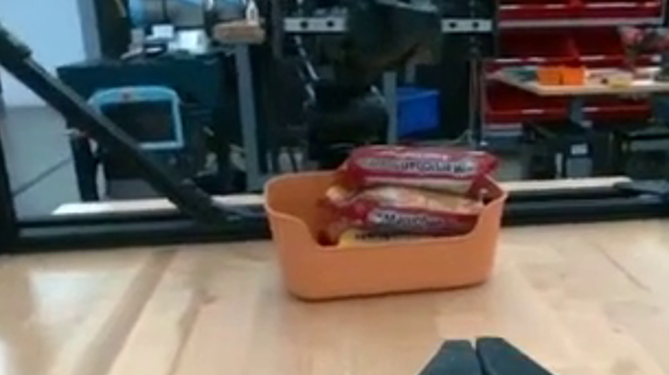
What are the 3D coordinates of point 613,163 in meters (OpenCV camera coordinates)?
(1.184, -0.102, 2.932)

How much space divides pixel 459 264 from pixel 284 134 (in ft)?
8.786

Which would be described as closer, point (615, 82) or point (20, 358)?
point (20, 358)

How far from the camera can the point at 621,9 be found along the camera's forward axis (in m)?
3.966

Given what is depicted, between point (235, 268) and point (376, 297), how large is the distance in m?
0.155

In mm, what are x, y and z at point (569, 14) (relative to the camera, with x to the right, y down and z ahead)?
(1327, -971, 3972)

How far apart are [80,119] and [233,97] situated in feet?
7.484

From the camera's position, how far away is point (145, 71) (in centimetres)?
279.4

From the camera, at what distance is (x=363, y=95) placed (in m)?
0.707

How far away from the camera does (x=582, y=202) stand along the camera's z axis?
770mm

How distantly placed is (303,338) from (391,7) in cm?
25.2

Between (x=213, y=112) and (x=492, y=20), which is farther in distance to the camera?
(x=213, y=112)

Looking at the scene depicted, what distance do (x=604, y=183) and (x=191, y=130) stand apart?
7.160ft

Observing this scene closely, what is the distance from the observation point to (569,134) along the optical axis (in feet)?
9.796

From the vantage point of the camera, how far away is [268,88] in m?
3.100

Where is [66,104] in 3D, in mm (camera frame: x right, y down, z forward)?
(-259, -79, 726)

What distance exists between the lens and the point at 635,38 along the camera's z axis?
11.224 feet

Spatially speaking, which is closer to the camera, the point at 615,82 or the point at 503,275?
the point at 503,275

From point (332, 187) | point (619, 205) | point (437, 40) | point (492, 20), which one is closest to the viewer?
point (437, 40)

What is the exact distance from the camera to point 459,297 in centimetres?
58.6

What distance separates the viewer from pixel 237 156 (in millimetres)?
3171

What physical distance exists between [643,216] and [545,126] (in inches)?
104.23

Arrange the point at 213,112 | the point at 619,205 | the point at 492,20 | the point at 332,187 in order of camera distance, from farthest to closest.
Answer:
1. the point at 213,112
2. the point at 619,205
3. the point at 332,187
4. the point at 492,20
